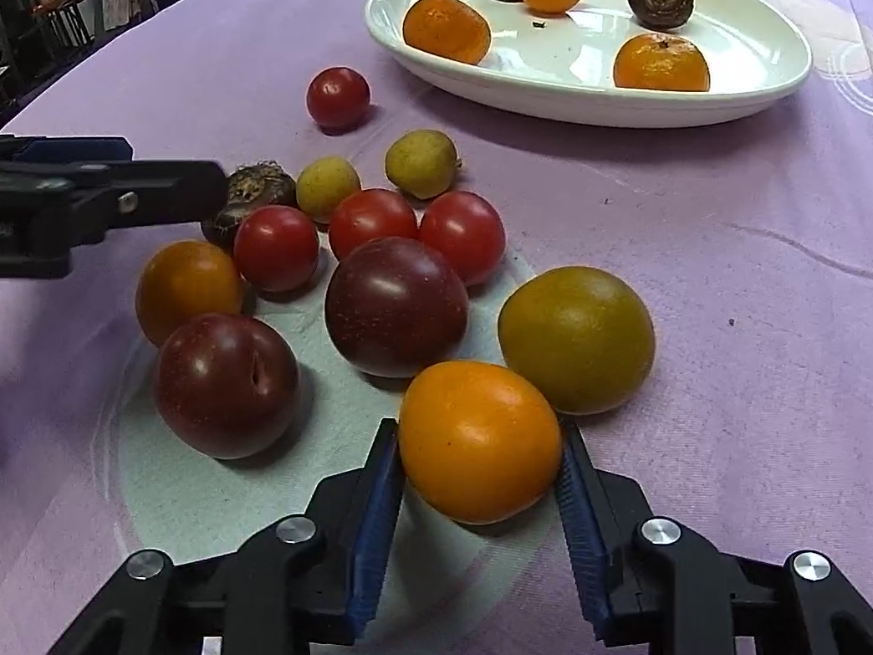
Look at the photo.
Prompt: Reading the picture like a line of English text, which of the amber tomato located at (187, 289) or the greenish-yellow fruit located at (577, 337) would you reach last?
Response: The greenish-yellow fruit

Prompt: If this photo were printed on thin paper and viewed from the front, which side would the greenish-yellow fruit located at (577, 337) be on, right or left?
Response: Right

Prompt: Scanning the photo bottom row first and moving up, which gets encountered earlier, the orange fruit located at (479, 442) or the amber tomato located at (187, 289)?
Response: The orange fruit

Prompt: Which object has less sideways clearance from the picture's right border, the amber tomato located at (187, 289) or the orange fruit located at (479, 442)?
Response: The orange fruit

